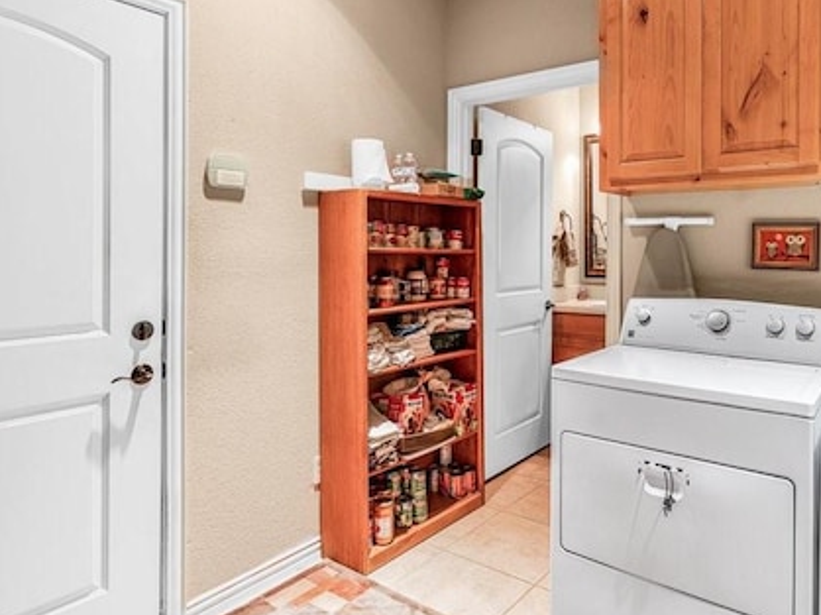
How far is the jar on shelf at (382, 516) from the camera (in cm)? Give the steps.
Edge pixels: (383, 494), (383, 545)
Physical size ≈ 20.7 cm
Size in the image = 545 - 494 = 51 px
Focal length ≈ 600 px
Depth = focal length × physical size / size in the image = 600 × 20.7 / 51 = 243.5 cm
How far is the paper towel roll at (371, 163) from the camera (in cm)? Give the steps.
Edge pixels: (371, 138), (371, 187)
Physical size ≈ 20.5 cm
Size in the image = 187 - 138 = 49 px
Depth = focal length × physical size / size in the image = 600 × 20.5 / 49 = 251.0 cm
